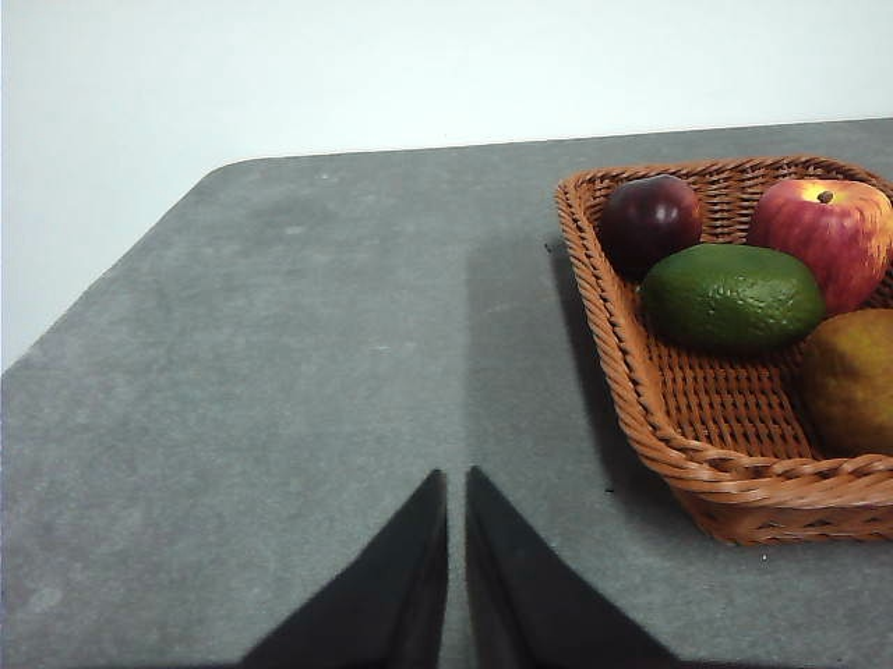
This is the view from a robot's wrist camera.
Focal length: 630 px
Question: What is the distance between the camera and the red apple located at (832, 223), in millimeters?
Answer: Roughly 315 mm from the viewpoint.

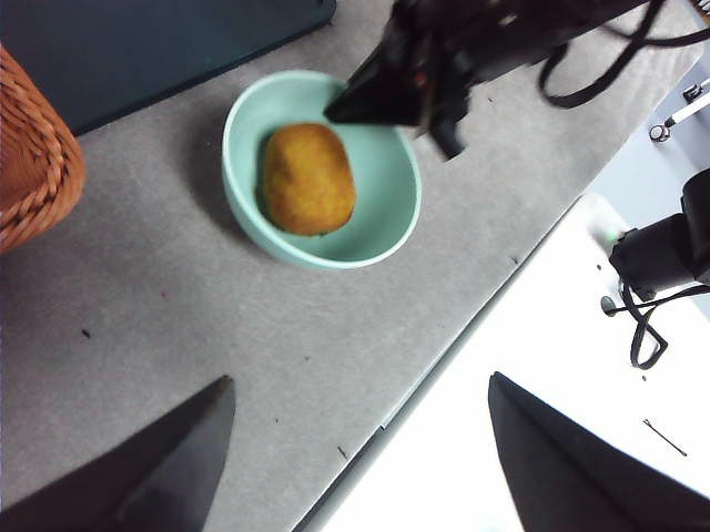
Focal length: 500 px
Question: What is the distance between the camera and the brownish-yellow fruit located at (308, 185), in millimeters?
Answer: Roughly 299 mm from the viewpoint.

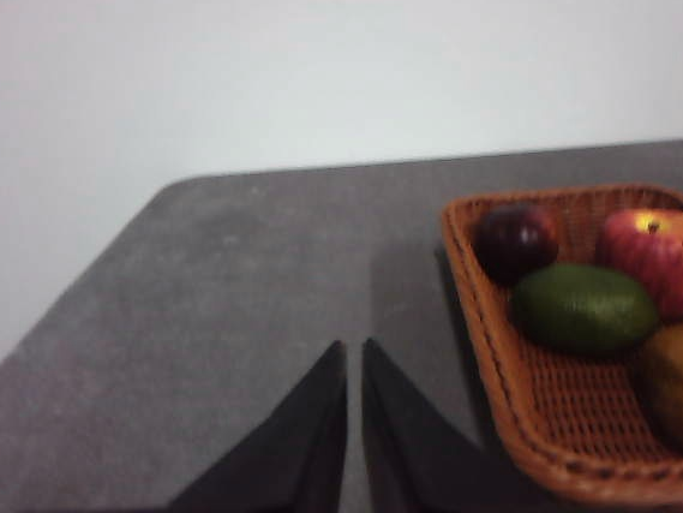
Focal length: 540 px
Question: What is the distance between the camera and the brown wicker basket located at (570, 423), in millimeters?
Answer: Roughly 295 mm from the viewpoint.

